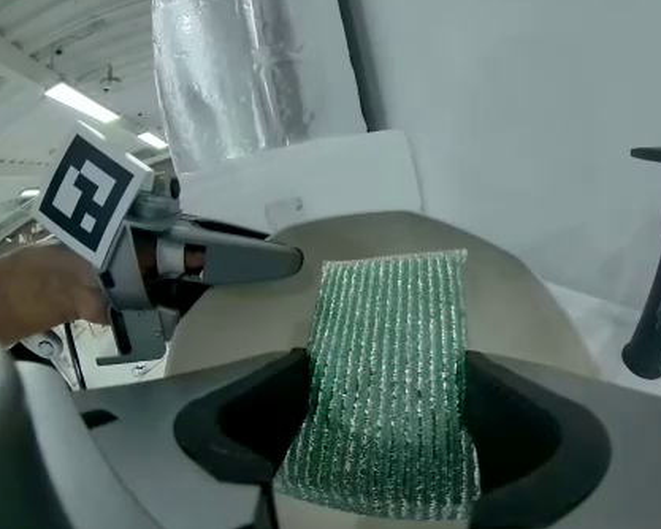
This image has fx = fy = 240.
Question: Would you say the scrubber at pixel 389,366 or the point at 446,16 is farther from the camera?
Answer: the point at 446,16

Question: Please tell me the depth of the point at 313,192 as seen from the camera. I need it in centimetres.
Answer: around 36.2 cm

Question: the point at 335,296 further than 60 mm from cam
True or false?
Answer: true

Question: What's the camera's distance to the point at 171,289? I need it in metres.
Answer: around 0.175 m

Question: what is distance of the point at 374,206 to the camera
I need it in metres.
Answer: around 0.401 m

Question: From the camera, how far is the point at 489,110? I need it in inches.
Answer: around 9.1 in

